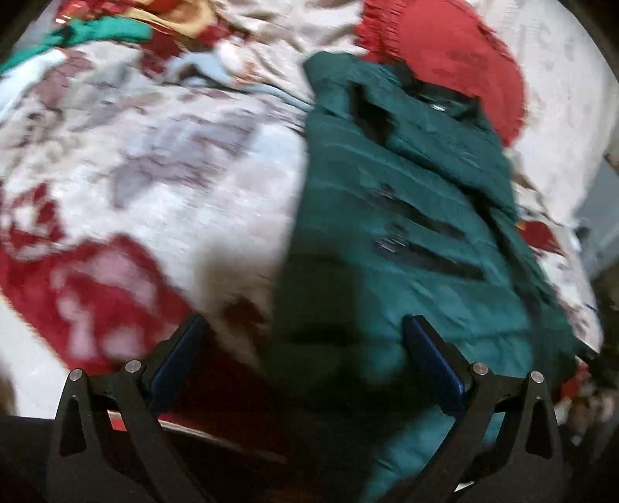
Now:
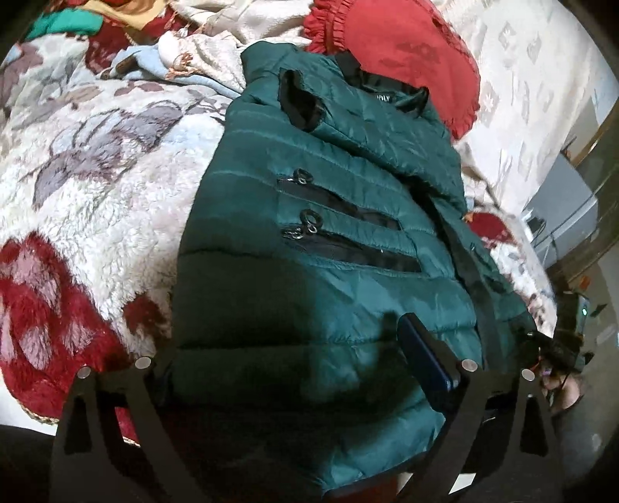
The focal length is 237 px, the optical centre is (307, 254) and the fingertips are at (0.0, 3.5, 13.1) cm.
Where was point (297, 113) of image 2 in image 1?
[368, 126]
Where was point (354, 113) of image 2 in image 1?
[418, 125]
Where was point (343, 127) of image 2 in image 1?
[414, 141]
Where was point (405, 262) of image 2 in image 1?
[472, 272]
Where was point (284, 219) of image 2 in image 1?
[377, 230]
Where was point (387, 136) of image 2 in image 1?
[450, 148]
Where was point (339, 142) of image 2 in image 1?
[412, 156]
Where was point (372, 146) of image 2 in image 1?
[440, 159]
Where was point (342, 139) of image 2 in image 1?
[414, 153]
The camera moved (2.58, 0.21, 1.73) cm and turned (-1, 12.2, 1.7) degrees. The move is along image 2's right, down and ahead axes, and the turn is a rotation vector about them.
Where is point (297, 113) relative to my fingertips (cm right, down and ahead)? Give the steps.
Same point in image 1: (368, 126)
Lens distortion: too large to triangulate
Depth by eye ≈ 20.9 cm
Right of the camera ≈ -1.0 cm
Down from the camera ≈ -14.2 cm
From the fingertips = (right, down, depth) − fingertips = (-1.0, -14.2, 20.9) − (0.0, 3.5, 13.1) = (-1.0, -17.7, 7.8) cm
Between the fingers? no
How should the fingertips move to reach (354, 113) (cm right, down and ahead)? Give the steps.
Same point in image 1: (418, 125)
Lens distortion: too large to triangulate
Depth by eye ≈ 26.1 cm
Right of the camera ≈ 6.1 cm
Down from the camera ≈ -18.1 cm
From the fingertips = (right, down, depth) − fingertips = (6.1, -18.1, 26.1) − (0.0, 3.5, 13.1) = (6.1, -21.6, 13.0) cm
Between the fingers? no
